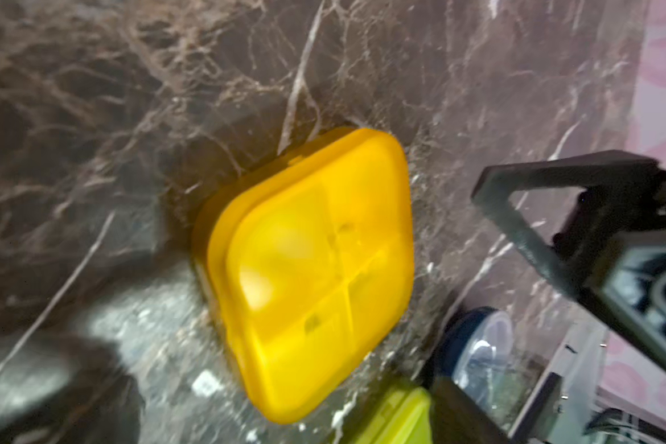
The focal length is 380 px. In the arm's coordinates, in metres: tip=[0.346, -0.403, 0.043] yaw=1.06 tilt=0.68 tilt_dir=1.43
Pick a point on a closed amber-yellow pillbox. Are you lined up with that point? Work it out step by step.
Closed amber-yellow pillbox: pixel (311, 271)
Where the gripper would land if lowered vertically: (263, 375)
Gap right in the image ≈ 0.016 m
Gap up in the image ≈ 0.023 m
Image right, in the arm's axes = (cos(yaw), sin(yaw)) = (cos(1.06), sin(1.06)) = (0.489, 0.872)
Image up, in the arm's axes = (-sin(yaw), cos(yaw)) = (-0.872, 0.489)
Move = gap right * image right + gap up * image up = 0.016 * (0.489, 0.872) + 0.023 * (-0.872, 0.489) = (-0.012, 0.025) m
Target = tip + move = (0.346, -0.403) + (-0.012, 0.025) = (0.334, -0.378) m
Length of the move = sqrt((-0.012)^2 + 0.025^2) = 0.028 m
Lined up (within 0.02 m)? 0.028 >= 0.02, so no
